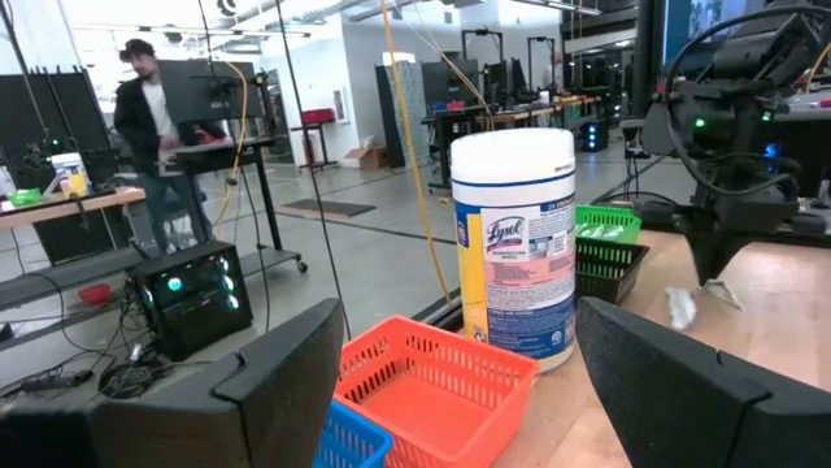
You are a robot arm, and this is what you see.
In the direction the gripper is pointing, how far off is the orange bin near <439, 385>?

Approx. 8.4 inches

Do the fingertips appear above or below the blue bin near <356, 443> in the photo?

Above

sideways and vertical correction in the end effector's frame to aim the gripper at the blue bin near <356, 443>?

Left by 2.0 inches / down by 6.3 inches

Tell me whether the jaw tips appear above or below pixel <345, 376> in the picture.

Above

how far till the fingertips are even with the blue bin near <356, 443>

Approx. 4.4 inches

